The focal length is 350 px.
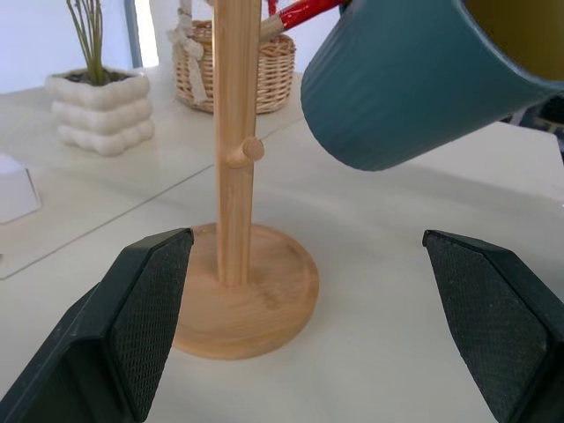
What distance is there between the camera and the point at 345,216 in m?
0.337

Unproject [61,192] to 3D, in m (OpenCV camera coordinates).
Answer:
(-0.219, -0.020, 0.341)

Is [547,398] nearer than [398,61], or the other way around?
[547,398]

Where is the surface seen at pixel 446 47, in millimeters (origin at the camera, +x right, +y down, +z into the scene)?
(54, -55, 114)

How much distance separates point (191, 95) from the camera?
1.749 feet

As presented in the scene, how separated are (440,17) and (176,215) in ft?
0.884

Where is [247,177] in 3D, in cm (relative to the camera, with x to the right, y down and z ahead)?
(-1.9, -2.0, 19.4)

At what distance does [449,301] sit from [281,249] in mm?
191

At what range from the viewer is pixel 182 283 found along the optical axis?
3.70 inches

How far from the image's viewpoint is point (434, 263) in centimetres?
9.7

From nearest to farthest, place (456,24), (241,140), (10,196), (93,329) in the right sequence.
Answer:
1. (93,329)
2. (456,24)
3. (241,140)
4. (10,196)

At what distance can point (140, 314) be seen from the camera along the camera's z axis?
6.7 centimetres

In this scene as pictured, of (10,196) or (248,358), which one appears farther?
(10,196)

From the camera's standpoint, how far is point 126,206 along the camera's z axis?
0.331 metres

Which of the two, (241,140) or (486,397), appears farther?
(241,140)

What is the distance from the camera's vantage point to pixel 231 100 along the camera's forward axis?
0.541 ft

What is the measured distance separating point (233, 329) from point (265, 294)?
3.4 centimetres

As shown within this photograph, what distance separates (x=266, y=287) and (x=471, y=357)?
0.570 ft

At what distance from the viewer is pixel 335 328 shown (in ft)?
0.771

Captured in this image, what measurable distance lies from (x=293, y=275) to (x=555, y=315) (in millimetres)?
200

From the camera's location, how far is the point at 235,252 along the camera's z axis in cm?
22.4

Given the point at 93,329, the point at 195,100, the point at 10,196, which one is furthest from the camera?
the point at 195,100

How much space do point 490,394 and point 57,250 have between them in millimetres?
304
